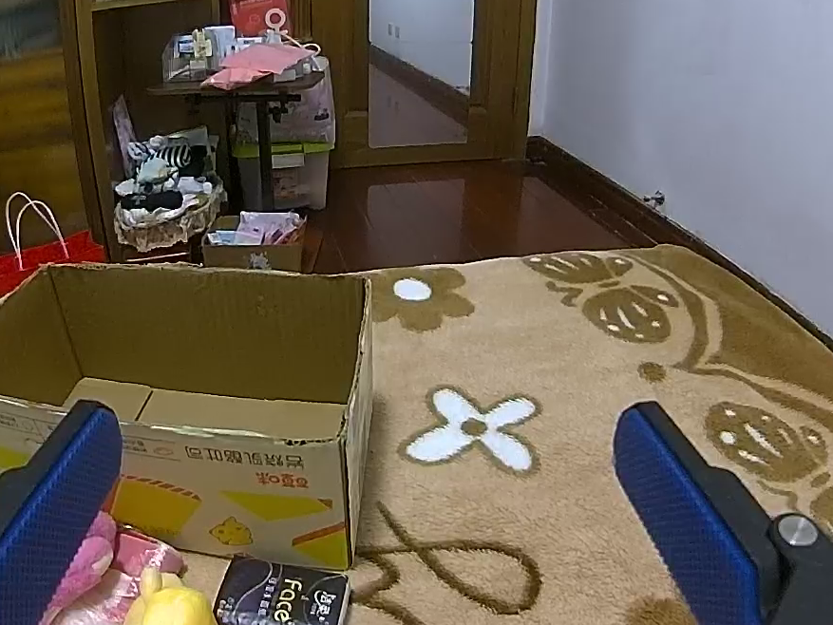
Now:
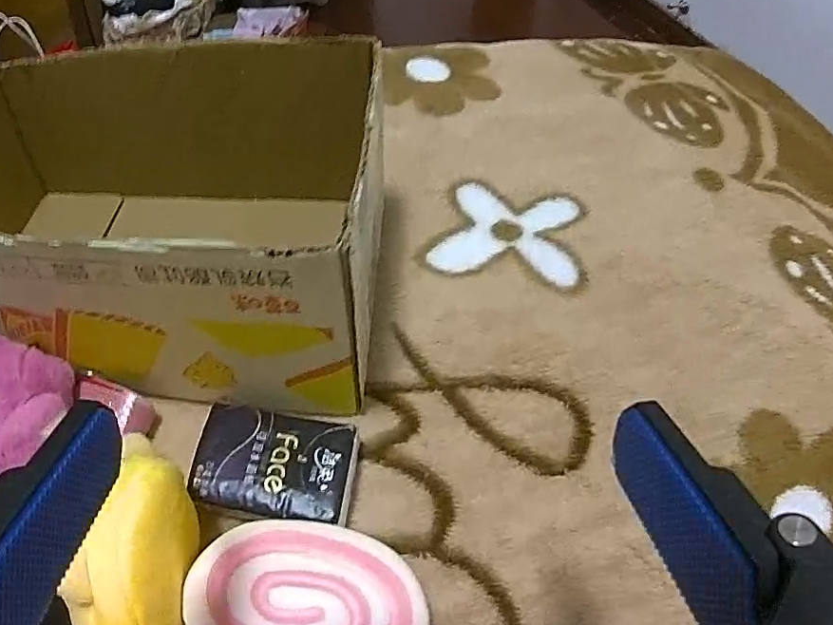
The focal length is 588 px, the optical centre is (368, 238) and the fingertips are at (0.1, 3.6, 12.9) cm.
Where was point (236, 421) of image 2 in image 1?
[251, 569]
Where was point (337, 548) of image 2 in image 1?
out of view
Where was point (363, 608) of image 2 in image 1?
out of view
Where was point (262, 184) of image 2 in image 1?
[273, 387]
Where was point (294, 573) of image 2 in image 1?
out of view
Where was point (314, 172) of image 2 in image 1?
[316, 380]
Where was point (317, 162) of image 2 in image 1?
[319, 373]
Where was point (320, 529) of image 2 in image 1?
out of view
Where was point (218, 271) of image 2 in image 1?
[249, 453]
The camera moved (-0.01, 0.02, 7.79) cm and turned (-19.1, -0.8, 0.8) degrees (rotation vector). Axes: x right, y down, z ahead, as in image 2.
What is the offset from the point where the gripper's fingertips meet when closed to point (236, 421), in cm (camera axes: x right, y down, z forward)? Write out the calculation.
Same point in image 1: (251, 569)
Lens distortion: too large to triangulate
Depth by eye ~ 23.3 cm
Right of the camera ~ -5.6 cm
Down from the camera ~ 7.7 cm
From the fingertips = (right, down, depth) - fingertips = (-5.6, 7.7, 23.3) - (0.1, 3.6, 12.9) = (-5.7, 4.1, 10.4) cm
Between the fingers? no
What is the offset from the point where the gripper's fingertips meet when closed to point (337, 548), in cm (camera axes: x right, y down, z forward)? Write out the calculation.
Same point in image 1: out of view, so can't triangulate
Depth by eye ~ 16.8 cm
Right of the camera ~ -1.0 cm
Down from the camera ~ 9.9 cm
From the fingertips = (right, down, depth) - fingertips = (-1.0, 9.9, 16.8) - (0.1, 3.6, 12.9) = (-1.1, 6.3, 3.9) cm
Between the fingers? no
